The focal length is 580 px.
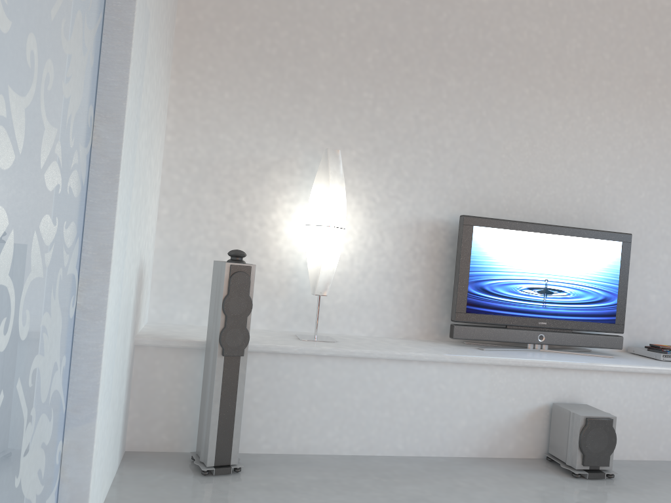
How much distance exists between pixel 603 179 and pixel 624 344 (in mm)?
1315

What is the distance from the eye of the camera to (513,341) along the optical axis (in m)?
4.15

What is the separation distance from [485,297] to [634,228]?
4.97 feet

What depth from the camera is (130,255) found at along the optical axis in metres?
2.74

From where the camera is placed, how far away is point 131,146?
245 cm

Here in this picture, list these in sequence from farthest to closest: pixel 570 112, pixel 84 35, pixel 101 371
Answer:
pixel 570 112, pixel 101 371, pixel 84 35

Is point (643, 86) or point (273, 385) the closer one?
point (273, 385)

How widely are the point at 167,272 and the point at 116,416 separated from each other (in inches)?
50.2

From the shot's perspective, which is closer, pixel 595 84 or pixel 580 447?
pixel 580 447

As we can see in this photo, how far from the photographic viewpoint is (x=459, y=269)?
160 inches

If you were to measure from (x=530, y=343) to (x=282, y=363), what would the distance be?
1.86 m

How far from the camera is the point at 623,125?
4.60 m

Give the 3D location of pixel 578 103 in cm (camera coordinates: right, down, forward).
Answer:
(189, -115, 452)

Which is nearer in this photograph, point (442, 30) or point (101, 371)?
point (101, 371)

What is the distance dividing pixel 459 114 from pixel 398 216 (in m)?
0.90

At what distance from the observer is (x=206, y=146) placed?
3.93m

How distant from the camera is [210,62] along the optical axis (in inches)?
155

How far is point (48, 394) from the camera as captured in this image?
1.83 metres

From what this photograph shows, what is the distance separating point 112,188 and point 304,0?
2.53 meters

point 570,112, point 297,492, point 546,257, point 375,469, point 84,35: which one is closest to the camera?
point 84,35

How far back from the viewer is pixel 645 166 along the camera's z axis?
4.65 meters

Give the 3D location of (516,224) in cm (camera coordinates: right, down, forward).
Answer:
(129, -19, 414)

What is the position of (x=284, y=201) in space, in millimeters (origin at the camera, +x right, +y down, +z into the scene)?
(-353, -348, 4040)
